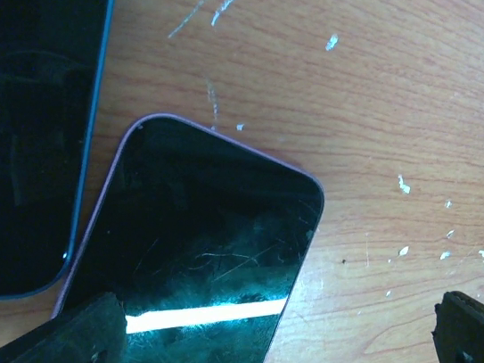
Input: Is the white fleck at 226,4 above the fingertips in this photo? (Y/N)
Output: Y
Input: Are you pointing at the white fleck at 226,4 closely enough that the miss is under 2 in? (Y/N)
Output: N
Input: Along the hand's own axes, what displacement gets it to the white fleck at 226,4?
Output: 16 mm to the left, 77 mm up, 44 mm forward
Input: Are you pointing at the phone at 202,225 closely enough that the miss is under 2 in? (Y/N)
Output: Y
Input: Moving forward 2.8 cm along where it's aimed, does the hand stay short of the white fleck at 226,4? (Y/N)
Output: Y
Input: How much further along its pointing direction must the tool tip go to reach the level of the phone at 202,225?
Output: roughly 19 mm
